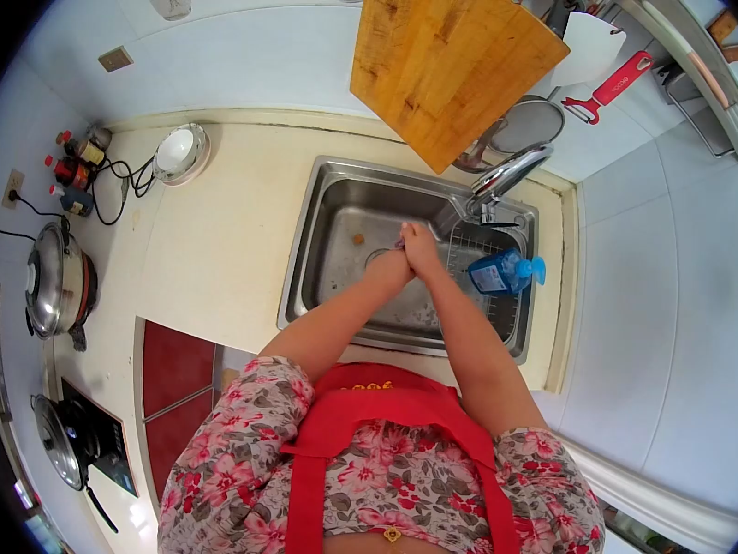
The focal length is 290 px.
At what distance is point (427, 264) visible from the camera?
472 millimetres

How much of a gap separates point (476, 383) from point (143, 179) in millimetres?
955

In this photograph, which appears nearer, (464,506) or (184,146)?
(464,506)

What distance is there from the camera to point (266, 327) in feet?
2.03

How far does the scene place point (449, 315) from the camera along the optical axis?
414mm

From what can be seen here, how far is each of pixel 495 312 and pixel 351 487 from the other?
0.68 metres

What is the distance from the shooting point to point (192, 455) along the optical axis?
16.6cm

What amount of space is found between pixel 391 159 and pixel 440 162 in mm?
295

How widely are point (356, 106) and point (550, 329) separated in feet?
2.54

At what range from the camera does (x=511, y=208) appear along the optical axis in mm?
689

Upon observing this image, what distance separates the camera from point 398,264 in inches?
19.04

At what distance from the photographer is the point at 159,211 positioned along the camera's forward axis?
0.63 metres

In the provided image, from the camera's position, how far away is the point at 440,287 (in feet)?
1.45

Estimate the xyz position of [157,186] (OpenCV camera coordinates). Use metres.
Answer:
(-0.619, -0.262, 0.626)

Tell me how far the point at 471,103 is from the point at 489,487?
15.38 inches

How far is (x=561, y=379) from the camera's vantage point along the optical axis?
0.58 m

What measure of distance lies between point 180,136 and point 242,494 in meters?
0.82

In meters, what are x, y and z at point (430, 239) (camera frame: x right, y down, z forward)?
(0.108, -0.066, 0.489)

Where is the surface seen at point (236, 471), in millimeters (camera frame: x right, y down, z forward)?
(-106, 150, 166)

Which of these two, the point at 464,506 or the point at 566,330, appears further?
the point at 566,330
